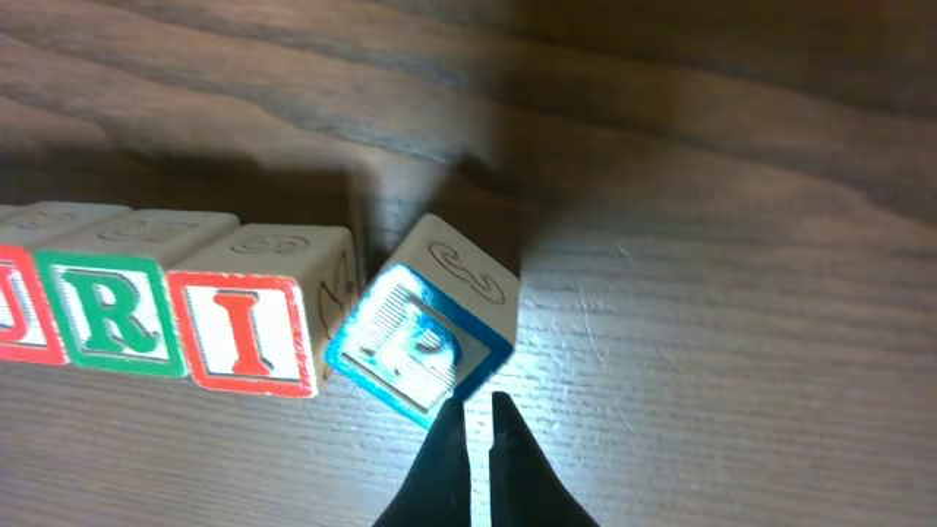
If the frame were rotated by two half-turns, where would the block near (420, 344) sit relative to the cube near (265, 290), right or left?
right
If the image were spun half a turn in its own plane, would the block near (420, 344) lie to the left or right of the cube near (265, 290)?
left
